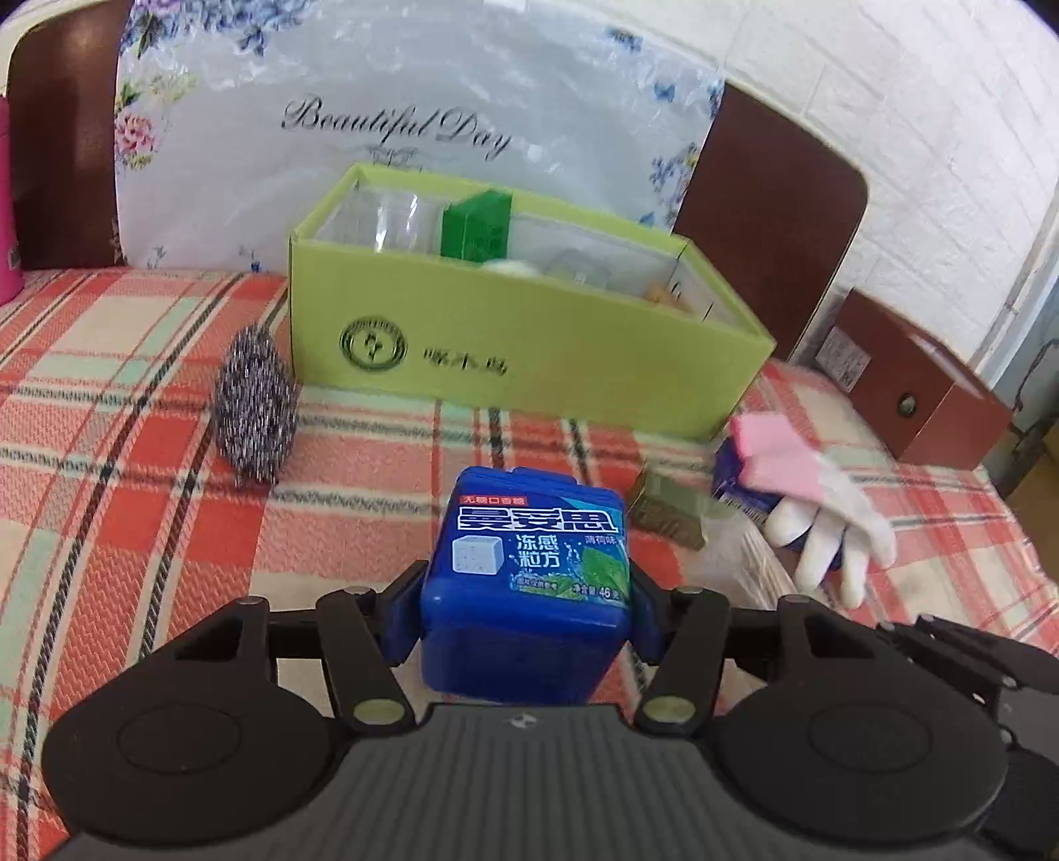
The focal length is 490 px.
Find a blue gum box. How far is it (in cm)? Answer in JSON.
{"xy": [530, 583], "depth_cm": 12.1}
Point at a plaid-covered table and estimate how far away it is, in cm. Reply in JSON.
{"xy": [133, 530], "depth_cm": 16.6}
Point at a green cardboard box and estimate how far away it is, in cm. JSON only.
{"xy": [530, 351], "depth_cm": 26.0}
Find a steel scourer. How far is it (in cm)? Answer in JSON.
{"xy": [255, 410], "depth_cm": 19.5}
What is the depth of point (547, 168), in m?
0.335
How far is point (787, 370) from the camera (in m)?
0.459
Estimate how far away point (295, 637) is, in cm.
8.4
